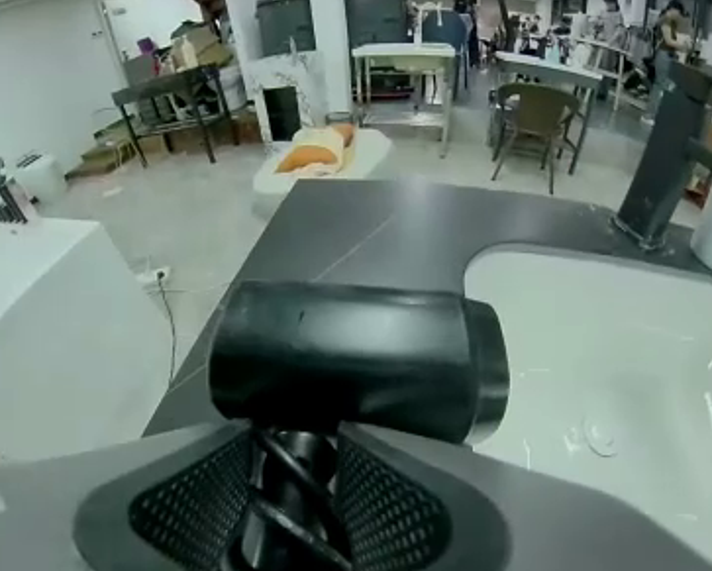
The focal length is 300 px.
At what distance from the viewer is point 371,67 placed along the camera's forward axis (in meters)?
2.21

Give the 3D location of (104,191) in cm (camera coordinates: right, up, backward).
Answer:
(-258.4, 101.1, -233.6)

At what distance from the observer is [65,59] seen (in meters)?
2.25

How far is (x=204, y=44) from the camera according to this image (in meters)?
2.15

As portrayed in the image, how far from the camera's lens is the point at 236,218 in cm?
176.3

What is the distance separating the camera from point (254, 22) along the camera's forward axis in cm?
209.6

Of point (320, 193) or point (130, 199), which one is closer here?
point (320, 193)

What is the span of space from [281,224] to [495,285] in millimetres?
210

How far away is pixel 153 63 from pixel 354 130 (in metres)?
2.51

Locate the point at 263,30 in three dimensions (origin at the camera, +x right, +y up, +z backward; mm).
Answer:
(-738, 2325, -2095)

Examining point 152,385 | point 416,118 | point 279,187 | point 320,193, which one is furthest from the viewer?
point 416,118

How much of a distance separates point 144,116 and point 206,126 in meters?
1.23

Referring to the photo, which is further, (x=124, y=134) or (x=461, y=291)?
(x=124, y=134)

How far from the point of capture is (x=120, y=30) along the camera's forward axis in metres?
2.78

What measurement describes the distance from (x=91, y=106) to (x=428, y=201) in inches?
208.99

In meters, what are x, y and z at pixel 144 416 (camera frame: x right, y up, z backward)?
(-0.844, -0.550, -0.956)

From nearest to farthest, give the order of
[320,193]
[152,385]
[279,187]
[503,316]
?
[503,316] → [320,193] → [152,385] → [279,187]

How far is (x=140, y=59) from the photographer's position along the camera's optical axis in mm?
2210

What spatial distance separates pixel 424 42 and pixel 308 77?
0.99 m

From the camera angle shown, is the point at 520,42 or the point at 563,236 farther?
the point at 520,42

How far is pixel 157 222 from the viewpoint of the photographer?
1811mm

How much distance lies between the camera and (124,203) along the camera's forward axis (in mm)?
2088

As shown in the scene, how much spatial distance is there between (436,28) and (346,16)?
2.384 ft
